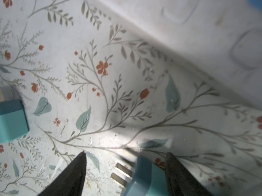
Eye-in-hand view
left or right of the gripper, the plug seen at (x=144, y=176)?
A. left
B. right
B
